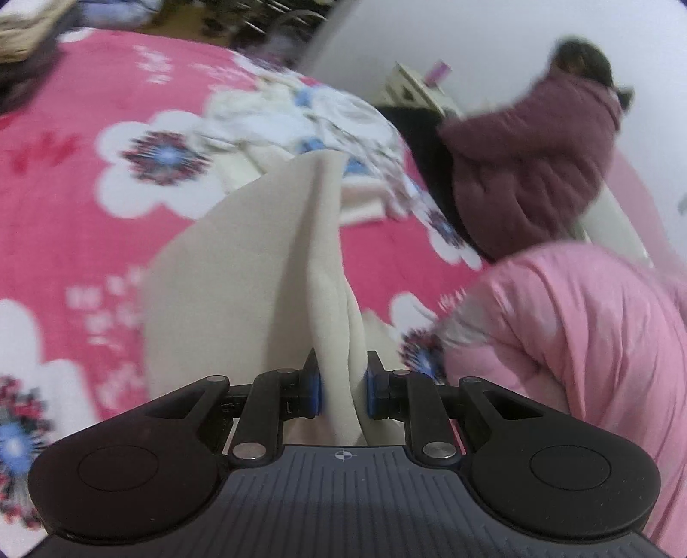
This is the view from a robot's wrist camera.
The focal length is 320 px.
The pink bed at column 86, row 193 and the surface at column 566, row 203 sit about 34 in from each other.
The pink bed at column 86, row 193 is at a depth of 11 in.
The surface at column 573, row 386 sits 12 in from the camera.
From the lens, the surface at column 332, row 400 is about 4 in away.
